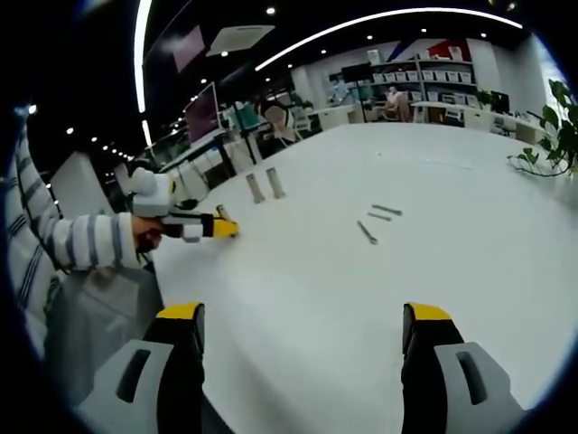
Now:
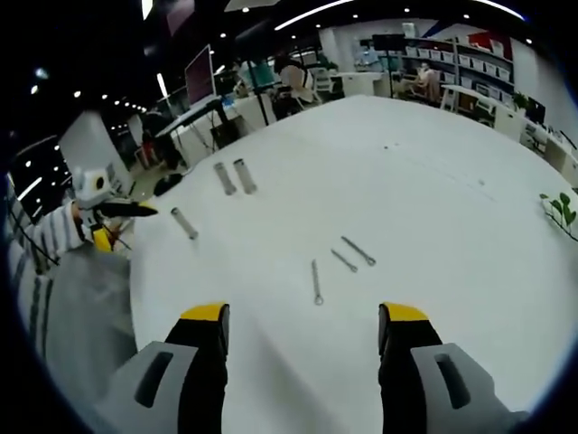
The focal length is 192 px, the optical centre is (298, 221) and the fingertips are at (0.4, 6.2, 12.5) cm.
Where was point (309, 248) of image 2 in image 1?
[340, 228]
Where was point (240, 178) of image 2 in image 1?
[271, 185]
